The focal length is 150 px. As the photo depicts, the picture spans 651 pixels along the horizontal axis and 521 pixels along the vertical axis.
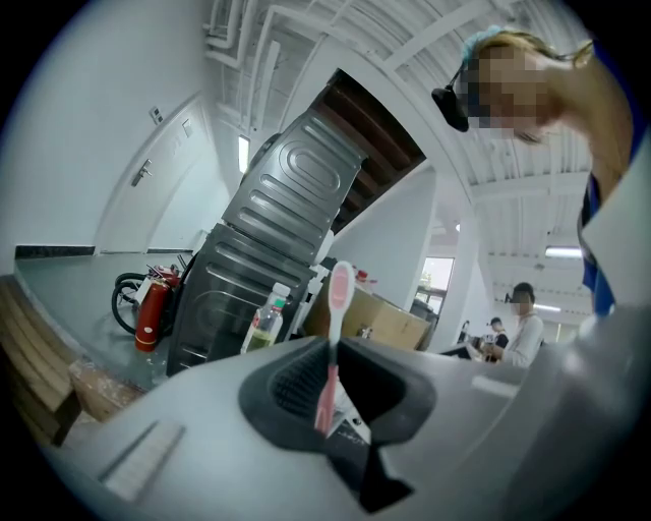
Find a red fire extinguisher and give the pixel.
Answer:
[154, 314]

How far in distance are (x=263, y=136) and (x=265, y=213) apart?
7.364 ft

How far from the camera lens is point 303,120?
0.68m

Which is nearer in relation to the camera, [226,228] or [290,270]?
[226,228]

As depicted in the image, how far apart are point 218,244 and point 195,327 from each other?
0.39m

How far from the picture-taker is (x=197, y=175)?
1946 mm

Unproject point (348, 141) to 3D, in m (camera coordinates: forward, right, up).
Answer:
(0.817, 0.125, 0.744)

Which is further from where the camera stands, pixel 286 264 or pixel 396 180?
pixel 396 180

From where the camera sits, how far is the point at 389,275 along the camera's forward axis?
1364mm

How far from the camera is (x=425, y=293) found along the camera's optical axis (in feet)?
12.50

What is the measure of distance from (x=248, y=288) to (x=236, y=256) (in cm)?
14.9

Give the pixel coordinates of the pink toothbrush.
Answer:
[335,337]

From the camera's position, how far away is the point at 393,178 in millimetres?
1656

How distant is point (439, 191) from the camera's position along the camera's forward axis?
4.472 ft

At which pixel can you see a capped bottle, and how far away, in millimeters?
[265, 321], 331 millimeters

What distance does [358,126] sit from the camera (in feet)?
4.25

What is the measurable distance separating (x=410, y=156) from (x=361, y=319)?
72.02 inches

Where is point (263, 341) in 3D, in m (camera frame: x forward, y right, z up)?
(0.325, -0.153, -0.192)

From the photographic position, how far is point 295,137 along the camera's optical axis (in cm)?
67.0

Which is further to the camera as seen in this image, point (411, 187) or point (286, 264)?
point (411, 187)
